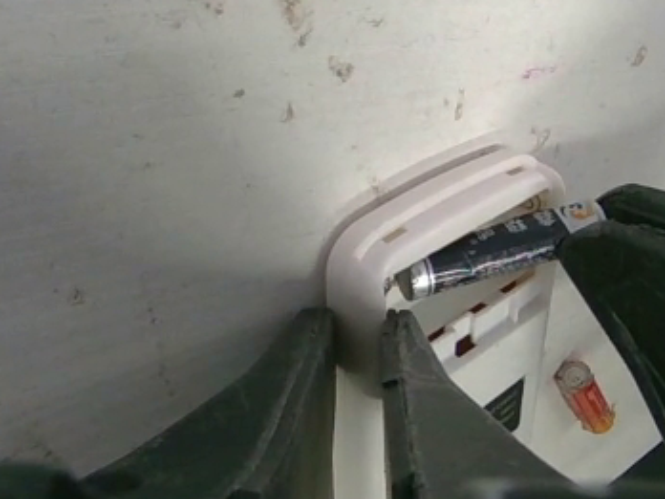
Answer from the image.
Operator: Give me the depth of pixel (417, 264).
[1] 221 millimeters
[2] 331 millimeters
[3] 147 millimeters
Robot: [3]
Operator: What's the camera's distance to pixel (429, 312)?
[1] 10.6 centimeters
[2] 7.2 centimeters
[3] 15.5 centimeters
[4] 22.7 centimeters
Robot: [3]
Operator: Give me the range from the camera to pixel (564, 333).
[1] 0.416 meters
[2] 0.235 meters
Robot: [2]
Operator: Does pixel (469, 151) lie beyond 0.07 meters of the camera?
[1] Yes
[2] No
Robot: [1]
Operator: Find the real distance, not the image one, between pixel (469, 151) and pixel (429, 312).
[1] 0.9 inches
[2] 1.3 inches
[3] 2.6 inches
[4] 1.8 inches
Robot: [2]
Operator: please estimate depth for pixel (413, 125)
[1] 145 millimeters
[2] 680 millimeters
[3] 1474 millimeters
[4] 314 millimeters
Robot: [1]
